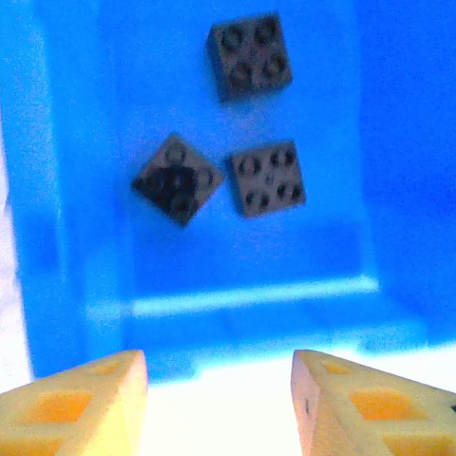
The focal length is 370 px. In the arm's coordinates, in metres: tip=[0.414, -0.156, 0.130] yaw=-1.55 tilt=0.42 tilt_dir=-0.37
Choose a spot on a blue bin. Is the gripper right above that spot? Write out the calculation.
Blue bin: at (402, 109)
Where the gripper would land: (183, 284)
Gap right in the image ≈ 0.096 m
Gap up in the image ≈ 0.084 m
Image right, in the arm's axes = (cos(yaw), sin(yaw)) = (cos(-1.55), sin(-1.55)) = (0.021, -1.000)
Image up, in the arm's axes = (-sin(yaw), cos(yaw)) = (1.000, 0.021)
Move = gap right × image right + gap up × image up = 0.096 × (0.021, -1.000) + 0.084 × (1.000, 0.021) = (0.086, -0.094) m
Target = tip + move = (0.414, -0.156) + (0.086, -0.094) = (0.500, -0.250) m
Length of the move = √(0.086² + (-0.094)²) = 0.127 m
Lined up (within 0.02 m)? 0.127 ≥ 0.02, so no
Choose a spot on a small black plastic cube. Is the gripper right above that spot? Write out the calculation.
Small black plastic cube: at (247, 49)
Where the gripper would land: (183, 284)
Gap right in the image ≈ 0.029 m
Gap up in the image ≈ 0.113 m
Image right, in the arm's axes = (cos(yaw), sin(yaw)) = (cos(-1.55), sin(-1.55)) = (0.021, -1.000)
Image up, in the arm's axes = (-sin(yaw), cos(yaw)) = (1.000, 0.021)
Move = gap right × image right + gap up × image up = 0.029 × (0.021, -1.000) + 0.113 × (1.000, 0.021) = (0.114, -0.027) m
Target = tip + move = (0.414, -0.156) + (0.114, -0.027) = (0.528, -0.183) m
Length of the move = √(0.114² + (-0.027)²) = 0.117 m
Lined up (within 0.02 m)? 0.117 ≥ 0.02, so no
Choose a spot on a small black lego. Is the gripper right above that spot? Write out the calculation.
Small black lego: at (266, 170)
Where the gripper would land: (183, 284)
Gap right in the image ≈ 0.038 m
Gap up in the image ≈ 0.057 m
Image right, in the arm's axes = (cos(yaw), sin(yaw)) = (cos(-1.55), sin(-1.55)) = (0.021, -1.000)
Image up, in the arm's axes = (-sin(yaw), cos(yaw)) = (1.000, 0.021)
Move = gap right × image right + gap up × image up = 0.038 × (0.021, -1.000) + 0.057 × (1.000, 0.021) = (0.058, -0.037) m
Target = tip + move = (0.414, -0.156) + (0.058, -0.037) = (0.472, -0.193) m
Length of the move = √(0.058² + (-0.037)²) = 0.069 m
Lined up (within 0.02 m)? 0.069 ≥ 0.02, so no
